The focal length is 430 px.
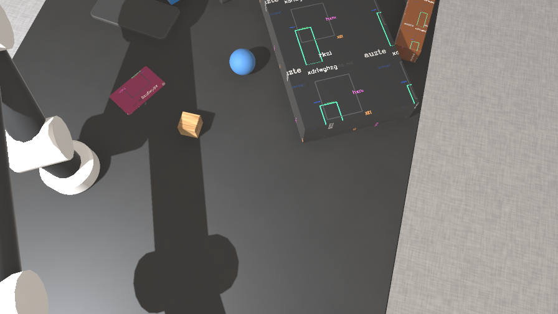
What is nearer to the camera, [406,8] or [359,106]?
[359,106]

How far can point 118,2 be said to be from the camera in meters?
0.811

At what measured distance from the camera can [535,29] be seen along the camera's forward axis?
1745 millimetres

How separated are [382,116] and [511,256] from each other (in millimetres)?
1027

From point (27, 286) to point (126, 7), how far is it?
1.841 feet

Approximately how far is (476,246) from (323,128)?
40.28 inches

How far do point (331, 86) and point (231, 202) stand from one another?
0.247 metres

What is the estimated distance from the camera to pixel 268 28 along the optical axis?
79.8 cm

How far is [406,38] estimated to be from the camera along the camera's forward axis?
29.75 inches

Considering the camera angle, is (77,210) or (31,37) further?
(31,37)

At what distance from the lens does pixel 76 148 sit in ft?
2.226

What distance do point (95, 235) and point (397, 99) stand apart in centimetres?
52.4

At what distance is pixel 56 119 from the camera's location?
23.30 inches

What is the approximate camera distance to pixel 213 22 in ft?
2.648

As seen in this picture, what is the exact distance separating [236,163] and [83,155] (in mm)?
242

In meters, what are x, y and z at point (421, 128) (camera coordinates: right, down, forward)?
(0.532, -0.105, 1.586)

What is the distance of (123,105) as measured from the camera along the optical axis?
744 millimetres

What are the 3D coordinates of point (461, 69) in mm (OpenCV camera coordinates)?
(716, -344, 1676)

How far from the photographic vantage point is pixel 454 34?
1733mm

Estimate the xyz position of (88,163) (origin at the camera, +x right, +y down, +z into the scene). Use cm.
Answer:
(-30.0, 1.0, 67.0)

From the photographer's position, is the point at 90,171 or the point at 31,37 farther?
the point at 31,37
